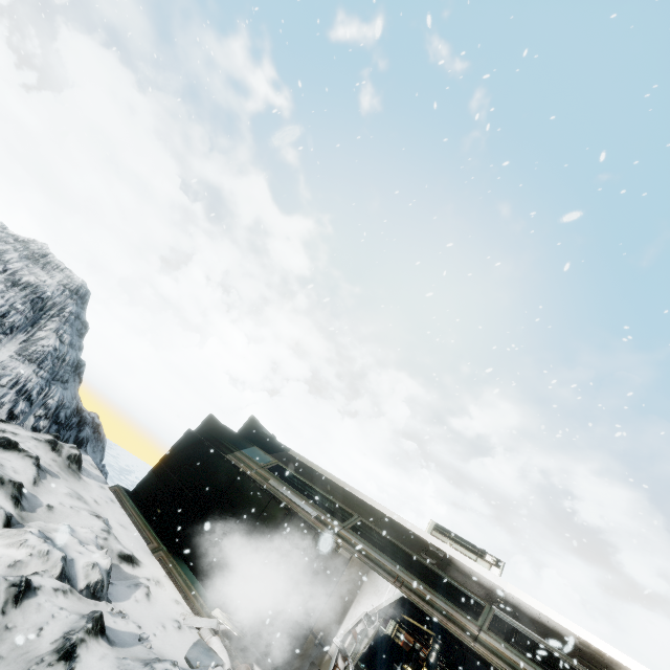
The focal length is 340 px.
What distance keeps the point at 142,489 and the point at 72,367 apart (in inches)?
218

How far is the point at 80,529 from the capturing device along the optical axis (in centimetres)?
738

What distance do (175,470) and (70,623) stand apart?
7.35 meters

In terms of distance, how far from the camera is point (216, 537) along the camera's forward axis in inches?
369

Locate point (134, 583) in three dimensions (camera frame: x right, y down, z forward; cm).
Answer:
(-422, 523, 705)

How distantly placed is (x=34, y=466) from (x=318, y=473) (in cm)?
840

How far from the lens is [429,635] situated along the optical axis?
41.4 feet

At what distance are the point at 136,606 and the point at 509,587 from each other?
8.85 metres

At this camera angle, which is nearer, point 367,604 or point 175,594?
point 367,604

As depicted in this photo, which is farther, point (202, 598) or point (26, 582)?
point (202, 598)

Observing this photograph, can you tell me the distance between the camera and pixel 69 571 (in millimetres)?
5574

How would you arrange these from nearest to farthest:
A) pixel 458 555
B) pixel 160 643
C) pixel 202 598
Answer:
pixel 160 643 → pixel 202 598 → pixel 458 555

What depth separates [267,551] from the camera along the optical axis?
8.61 meters

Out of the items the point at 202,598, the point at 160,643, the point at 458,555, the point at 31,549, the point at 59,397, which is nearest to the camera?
the point at 31,549

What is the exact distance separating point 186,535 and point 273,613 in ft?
12.1

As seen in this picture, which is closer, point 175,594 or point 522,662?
point 522,662

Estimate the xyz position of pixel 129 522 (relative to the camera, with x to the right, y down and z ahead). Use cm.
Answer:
(-594, 543, 968)

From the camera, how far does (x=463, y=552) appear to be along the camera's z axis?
11.9 m

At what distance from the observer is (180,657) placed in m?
5.94

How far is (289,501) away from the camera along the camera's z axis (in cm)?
970

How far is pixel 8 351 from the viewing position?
35.9 feet

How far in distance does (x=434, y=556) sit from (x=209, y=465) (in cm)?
748

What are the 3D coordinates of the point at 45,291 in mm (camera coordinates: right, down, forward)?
(-10720, -1609, 12406)
